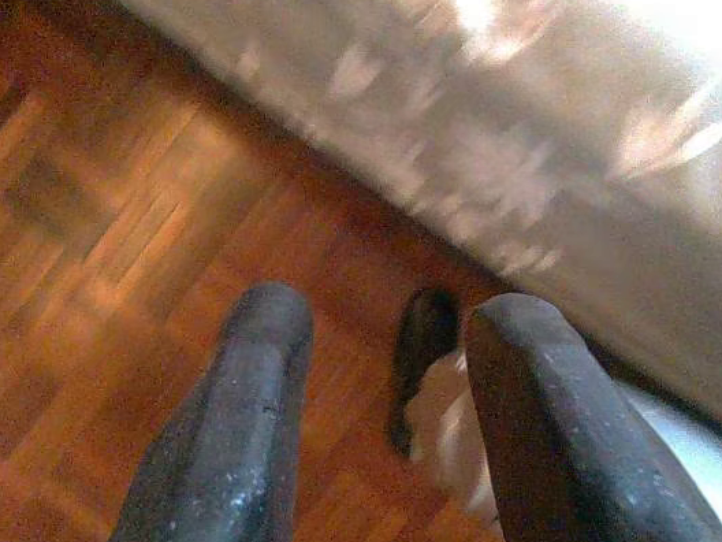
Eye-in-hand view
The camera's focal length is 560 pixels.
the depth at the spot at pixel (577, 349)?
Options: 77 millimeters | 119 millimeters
77 millimeters
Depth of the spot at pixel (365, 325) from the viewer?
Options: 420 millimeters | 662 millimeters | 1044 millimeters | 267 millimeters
662 millimeters
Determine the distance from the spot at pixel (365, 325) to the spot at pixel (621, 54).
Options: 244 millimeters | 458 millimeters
458 millimeters
